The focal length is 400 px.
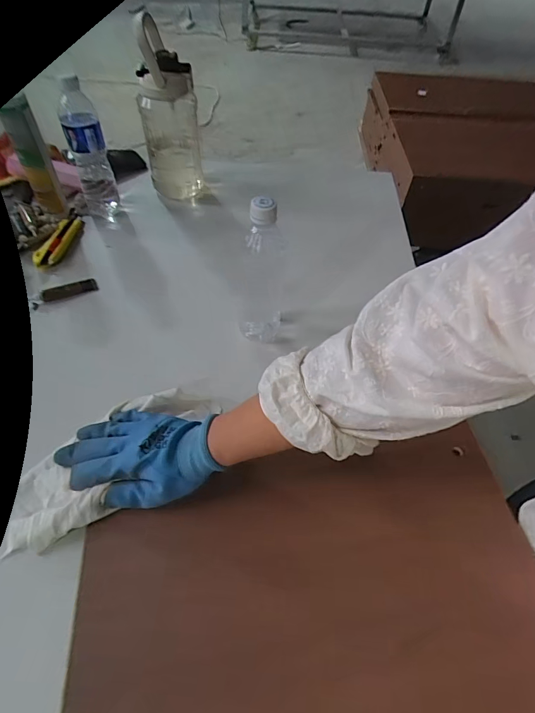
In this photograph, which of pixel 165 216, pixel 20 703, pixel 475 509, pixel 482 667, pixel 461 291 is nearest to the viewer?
pixel 461 291

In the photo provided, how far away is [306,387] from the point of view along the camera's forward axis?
0.36 m

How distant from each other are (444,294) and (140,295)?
53.2 cm

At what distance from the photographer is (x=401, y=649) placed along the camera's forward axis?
14.49 inches

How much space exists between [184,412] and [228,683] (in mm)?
281

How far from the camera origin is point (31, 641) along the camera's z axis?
62.0 centimetres

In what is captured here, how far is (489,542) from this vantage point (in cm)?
43.3

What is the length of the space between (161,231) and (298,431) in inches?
22.49

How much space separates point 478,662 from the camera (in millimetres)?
369

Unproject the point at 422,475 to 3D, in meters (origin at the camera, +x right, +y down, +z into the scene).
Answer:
(0.183, 0.140, 0.469)

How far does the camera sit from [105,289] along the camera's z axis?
670 mm

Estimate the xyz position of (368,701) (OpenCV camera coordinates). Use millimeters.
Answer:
(89, 303, 350)

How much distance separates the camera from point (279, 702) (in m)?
0.35

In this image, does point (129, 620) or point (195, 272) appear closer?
point (129, 620)

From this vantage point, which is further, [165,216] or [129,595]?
[165,216]

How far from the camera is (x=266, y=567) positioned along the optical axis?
0.41 m

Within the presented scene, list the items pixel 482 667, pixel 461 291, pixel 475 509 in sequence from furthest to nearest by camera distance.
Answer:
pixel 475 509 > pixel 482 667 > pixel 461 291

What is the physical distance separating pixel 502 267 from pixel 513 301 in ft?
0.06

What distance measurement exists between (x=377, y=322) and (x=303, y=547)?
254 millimetres

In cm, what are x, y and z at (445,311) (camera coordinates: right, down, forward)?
(10.9, -2.8, 24.4)

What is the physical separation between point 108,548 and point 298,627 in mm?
205

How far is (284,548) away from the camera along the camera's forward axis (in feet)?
1.38

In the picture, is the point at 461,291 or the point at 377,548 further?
the point at 377,548
